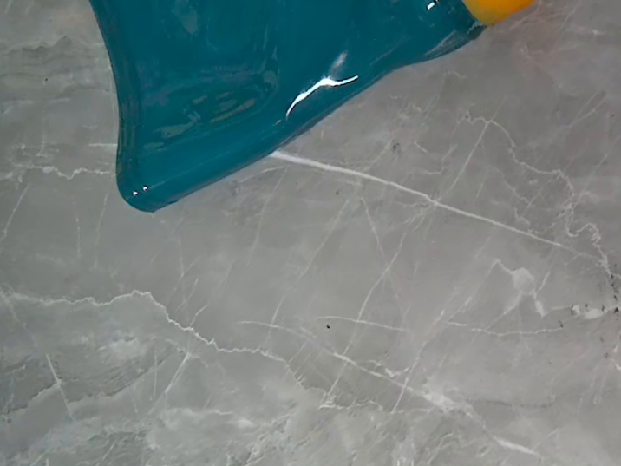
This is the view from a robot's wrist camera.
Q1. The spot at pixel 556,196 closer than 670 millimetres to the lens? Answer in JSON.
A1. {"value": true}

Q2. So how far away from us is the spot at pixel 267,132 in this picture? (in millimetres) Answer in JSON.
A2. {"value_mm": 355}

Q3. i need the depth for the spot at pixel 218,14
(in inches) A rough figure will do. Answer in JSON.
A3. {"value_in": 15}

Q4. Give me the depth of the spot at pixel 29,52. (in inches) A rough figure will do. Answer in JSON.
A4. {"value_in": 22}

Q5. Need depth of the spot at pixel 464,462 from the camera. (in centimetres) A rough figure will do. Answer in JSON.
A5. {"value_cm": 28}

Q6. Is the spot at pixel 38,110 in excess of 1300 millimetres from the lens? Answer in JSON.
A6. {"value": false}

